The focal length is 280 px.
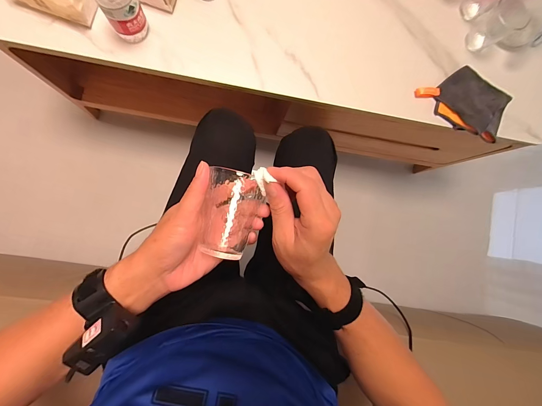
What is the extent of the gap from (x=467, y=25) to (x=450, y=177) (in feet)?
3.387

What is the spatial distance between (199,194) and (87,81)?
0.720 meters

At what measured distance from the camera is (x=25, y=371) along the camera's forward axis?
279 millimetres

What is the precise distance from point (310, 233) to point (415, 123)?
509mm

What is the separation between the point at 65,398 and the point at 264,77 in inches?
25.78

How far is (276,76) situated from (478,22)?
473 mm

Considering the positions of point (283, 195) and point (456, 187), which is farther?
point (456, 187)

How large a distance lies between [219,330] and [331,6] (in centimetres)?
66.4

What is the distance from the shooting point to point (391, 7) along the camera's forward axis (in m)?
0.602

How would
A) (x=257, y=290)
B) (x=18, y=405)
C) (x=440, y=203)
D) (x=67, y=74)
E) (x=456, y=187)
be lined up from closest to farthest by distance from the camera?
(x=18, y=405), (x=257, y=290), (x=67, y=74), (x=456, y=187), (x=440, y=203)

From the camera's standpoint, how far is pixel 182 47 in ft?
1.805

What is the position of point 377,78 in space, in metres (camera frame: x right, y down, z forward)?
(0.231, -0.272, 0.611)

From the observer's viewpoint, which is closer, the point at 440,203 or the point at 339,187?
the point at 440,203

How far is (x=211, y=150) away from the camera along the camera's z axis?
1.502 ft

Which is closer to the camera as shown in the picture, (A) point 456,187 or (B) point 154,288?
(B) point 154,288

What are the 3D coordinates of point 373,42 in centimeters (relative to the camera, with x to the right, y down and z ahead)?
(22.0, -34.3, 60.2)

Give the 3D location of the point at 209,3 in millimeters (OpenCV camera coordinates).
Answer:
(-123, -397, 560)

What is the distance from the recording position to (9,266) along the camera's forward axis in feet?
2.582

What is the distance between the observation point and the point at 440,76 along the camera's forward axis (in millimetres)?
604

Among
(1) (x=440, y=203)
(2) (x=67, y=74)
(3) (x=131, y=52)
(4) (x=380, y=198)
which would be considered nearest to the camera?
(3) (x=131, y=52)

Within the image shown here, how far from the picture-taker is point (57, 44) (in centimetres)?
51.9

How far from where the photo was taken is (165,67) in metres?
0.546

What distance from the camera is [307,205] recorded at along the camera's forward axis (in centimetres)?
27.2
